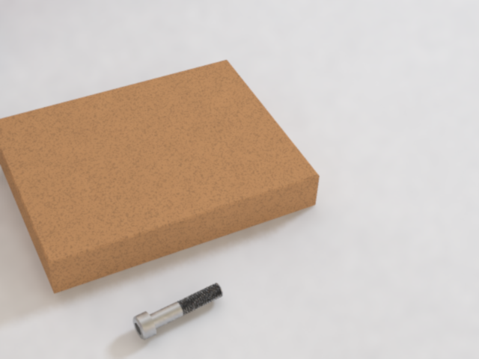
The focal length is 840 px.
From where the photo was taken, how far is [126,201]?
438 millimetres

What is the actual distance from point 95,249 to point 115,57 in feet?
0.642

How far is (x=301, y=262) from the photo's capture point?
44.4 cm

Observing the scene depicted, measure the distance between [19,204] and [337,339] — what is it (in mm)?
183

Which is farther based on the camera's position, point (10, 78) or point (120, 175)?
point (10, 78)

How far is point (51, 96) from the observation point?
53.7 centimetres

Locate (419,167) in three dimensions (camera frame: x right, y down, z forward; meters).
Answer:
(0.108, -0.007, 0.501)

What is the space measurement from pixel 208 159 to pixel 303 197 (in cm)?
5.7

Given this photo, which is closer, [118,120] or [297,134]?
[118,120]

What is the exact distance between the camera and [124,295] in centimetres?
42.4

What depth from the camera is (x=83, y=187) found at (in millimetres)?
444

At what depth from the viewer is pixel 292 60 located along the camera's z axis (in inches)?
22.60

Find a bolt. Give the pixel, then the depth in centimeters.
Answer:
[174,311], 40.6 centimeters

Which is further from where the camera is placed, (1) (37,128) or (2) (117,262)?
(1) (37,128)

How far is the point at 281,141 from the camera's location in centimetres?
47.6

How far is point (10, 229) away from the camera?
0.453 meters

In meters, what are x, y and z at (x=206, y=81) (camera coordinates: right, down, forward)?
(-0.021, -0.061, 0.514)

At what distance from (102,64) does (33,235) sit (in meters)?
0.169
